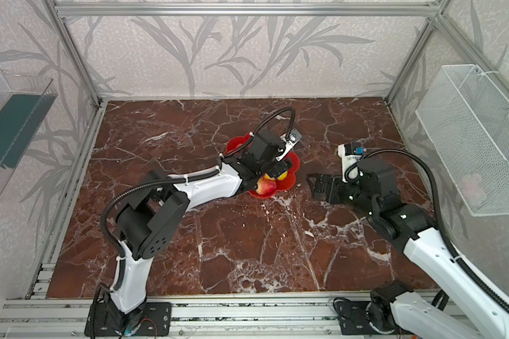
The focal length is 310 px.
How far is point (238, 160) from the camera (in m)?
0.73
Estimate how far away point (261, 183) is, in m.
0.93
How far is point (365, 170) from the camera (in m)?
0.61
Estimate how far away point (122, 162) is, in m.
1.05
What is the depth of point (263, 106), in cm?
121.8
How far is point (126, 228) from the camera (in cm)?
53.3
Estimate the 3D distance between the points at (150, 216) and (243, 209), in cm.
46.5
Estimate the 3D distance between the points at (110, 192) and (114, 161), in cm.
11.6
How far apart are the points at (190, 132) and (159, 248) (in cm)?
63.0
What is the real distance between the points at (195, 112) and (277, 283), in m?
0.66
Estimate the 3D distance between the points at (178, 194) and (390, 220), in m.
0.39
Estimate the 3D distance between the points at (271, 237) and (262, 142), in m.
0.34
